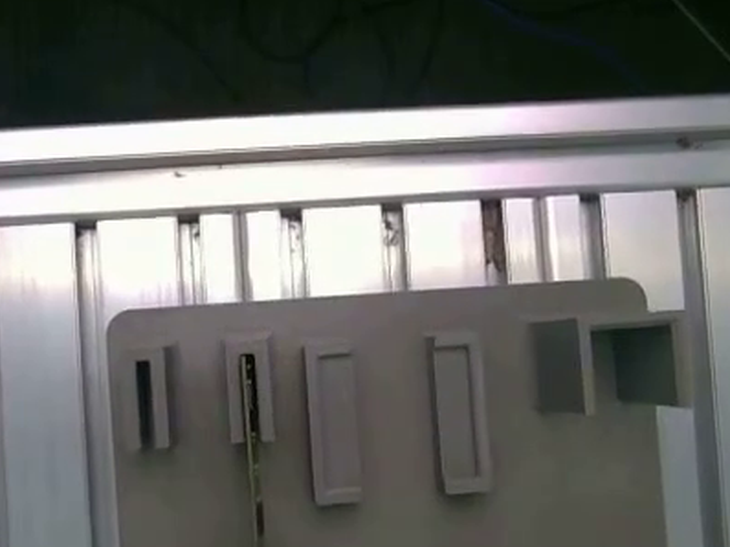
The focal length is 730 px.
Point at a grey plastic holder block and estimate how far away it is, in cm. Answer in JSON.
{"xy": [453, 351], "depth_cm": 26.7}
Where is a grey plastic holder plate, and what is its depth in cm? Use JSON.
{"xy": [560, 489], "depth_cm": 27.5}
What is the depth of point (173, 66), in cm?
112.2
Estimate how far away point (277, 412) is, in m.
0.271
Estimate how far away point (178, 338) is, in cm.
27.3
